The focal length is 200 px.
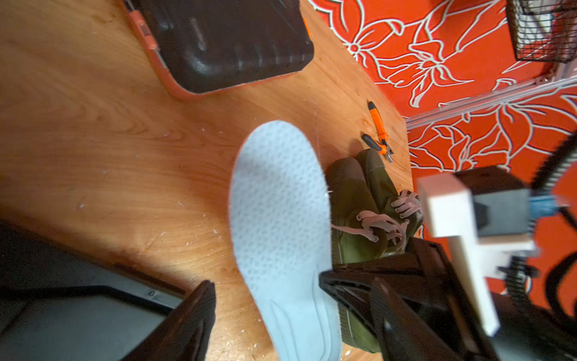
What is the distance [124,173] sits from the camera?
15.3cm

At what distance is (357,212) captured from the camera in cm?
30.6

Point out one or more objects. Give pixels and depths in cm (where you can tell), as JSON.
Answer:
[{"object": "insole", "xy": [278, 203]}, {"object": "shoe", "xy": [352, 200], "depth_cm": 31.3}]

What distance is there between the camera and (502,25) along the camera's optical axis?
0.462 metres

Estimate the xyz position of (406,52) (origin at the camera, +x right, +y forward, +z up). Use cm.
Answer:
(30.4, 53.6, 30.3)

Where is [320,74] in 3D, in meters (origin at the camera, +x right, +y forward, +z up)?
(0.054, 0.383, 0.178)

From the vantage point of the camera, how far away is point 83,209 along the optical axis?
0.135m

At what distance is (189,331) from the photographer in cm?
7.5

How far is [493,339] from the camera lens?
0.122m

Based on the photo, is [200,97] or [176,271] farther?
[200,97]

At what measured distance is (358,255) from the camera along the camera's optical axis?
277 millimetres

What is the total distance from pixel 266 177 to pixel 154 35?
128 mm

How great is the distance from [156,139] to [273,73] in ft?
0.457

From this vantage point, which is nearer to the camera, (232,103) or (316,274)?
(316,274)

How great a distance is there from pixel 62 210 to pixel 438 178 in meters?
0.248

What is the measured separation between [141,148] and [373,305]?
0.189 meters

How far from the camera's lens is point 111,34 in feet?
0.523

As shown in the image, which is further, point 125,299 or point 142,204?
point 142,204
